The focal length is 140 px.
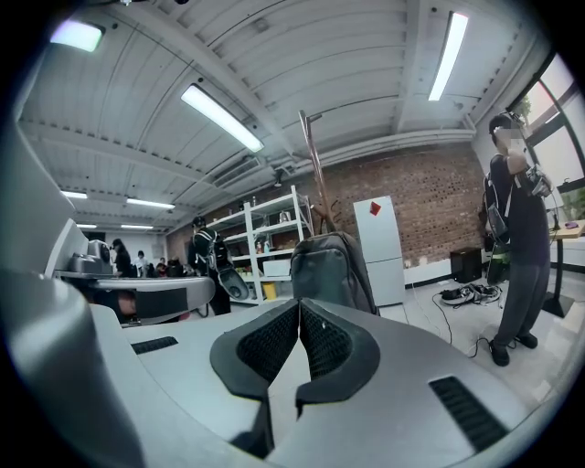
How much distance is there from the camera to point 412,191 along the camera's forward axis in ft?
6.192

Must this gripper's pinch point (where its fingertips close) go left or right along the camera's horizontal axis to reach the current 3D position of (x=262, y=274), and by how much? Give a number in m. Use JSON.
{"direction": "left", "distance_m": 0.598}

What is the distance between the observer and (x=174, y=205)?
9.177ft

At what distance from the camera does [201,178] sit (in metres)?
2.313

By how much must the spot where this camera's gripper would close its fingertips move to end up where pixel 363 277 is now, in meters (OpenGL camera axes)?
(0.191, -0.074, -0.244)

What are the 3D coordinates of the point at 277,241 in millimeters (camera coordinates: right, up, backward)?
(-404, -215, -2844)

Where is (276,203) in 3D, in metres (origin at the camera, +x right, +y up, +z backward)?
(-0.335, 0.464, -2.237)

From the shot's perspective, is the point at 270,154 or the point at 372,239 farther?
the point at 270,154

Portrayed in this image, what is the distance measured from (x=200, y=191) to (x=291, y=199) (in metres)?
2.661

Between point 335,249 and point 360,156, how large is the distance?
8.438 feet

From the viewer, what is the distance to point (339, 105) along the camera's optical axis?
1464 mm

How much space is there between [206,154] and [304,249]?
2.585m

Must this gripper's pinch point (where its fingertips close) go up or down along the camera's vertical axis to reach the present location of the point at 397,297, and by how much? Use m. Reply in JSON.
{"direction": "down", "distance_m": 0.811}

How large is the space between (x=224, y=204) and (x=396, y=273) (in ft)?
12.860

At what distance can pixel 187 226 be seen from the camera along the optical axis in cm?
407.8

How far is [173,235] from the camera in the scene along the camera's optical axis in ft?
15.045

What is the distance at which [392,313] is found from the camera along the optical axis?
1.349m

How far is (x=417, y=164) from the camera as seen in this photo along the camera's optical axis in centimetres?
183.8

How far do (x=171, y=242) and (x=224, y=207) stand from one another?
12.467ft

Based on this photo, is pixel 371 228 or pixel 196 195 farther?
pixel 196 195

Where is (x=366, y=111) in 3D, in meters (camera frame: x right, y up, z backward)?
(1.029, 1.792, -1.535)

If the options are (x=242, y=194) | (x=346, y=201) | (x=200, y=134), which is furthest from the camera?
(x=242, y=194)

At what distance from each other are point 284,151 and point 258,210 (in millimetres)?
1221

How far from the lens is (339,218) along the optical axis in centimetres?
236.5

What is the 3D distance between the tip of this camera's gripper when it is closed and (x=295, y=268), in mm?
363

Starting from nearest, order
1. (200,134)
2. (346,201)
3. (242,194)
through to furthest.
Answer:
(200,134), (346,201), (242,194)

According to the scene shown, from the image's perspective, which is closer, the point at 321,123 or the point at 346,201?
the point at 321,123
